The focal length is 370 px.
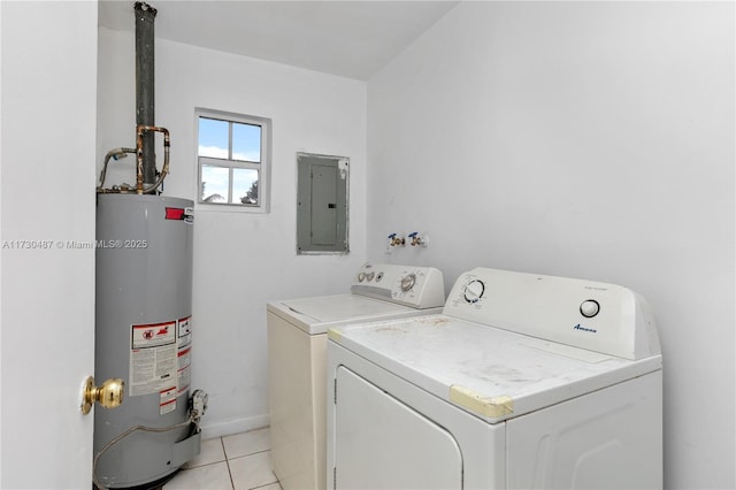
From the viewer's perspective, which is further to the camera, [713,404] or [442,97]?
[442,97]

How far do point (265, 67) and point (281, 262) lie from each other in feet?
4.44

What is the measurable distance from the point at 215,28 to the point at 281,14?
0.43m

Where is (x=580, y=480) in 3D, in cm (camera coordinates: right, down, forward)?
(47, 52, 81)

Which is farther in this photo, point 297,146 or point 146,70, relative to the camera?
point 297,146

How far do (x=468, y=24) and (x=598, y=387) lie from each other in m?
1.80

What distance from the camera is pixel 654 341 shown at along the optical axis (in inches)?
40.9

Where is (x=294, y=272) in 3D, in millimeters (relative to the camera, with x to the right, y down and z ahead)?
(-519, 192, 2625)

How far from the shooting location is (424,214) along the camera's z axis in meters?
2.22

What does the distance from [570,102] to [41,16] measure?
5.08 feet

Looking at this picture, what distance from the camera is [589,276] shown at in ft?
4.42

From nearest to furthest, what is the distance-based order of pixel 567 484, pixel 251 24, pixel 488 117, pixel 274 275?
pixel 567 484 → pixel 488 117 → pixel 251 24 → pixel 274 275

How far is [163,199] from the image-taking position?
1.83 meters

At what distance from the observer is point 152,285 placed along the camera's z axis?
180 cm

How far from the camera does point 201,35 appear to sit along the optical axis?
223 centimetres

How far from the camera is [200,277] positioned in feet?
7.70

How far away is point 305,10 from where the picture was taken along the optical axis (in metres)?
2.02

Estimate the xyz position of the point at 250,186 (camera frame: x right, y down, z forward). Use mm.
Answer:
(-831, -409, 2604)

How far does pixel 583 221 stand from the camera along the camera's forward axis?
4.51 ft

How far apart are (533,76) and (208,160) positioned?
1.99 meters

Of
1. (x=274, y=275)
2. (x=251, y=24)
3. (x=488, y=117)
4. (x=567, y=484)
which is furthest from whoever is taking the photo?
(x=274, y=275)

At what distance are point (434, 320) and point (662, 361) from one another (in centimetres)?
73
